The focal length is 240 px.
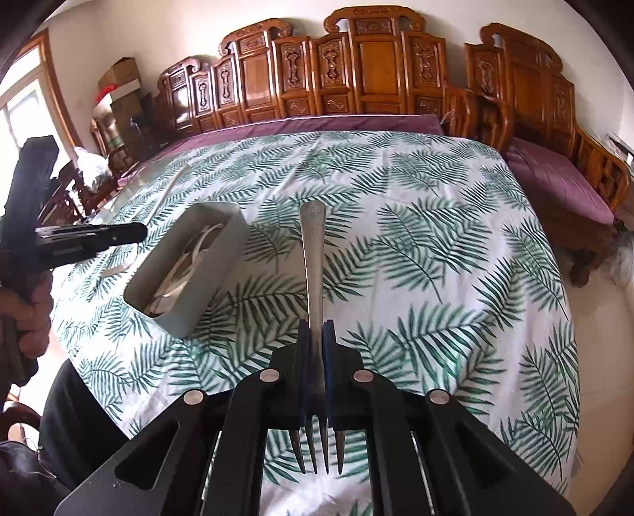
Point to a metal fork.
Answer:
[311,254]

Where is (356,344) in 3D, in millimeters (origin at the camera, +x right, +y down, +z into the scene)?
(41, 77, 238)

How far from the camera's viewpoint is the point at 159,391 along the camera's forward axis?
225mm

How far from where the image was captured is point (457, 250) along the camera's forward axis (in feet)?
0.953

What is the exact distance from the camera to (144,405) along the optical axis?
212 millimetres

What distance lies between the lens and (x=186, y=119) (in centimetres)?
139.9

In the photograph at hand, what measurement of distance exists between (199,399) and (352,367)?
0.057 meters

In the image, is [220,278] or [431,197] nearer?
[220,278]

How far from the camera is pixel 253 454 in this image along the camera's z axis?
0.156 ft

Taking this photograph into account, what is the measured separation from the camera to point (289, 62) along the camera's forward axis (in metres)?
0.991

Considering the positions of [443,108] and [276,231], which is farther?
[443,108]

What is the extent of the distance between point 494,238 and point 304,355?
1.126 ft

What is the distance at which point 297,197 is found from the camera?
42.1cm

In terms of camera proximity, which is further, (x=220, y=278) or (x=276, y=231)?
(x=276, y=231)

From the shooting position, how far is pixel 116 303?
1.093 feet

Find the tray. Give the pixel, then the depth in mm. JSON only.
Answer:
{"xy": [215, 262], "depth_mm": 301}

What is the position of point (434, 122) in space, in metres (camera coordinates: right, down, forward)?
(0.535, -0.651, 0.860)

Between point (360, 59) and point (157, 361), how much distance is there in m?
1.394

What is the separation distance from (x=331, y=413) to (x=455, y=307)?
231 millimetres
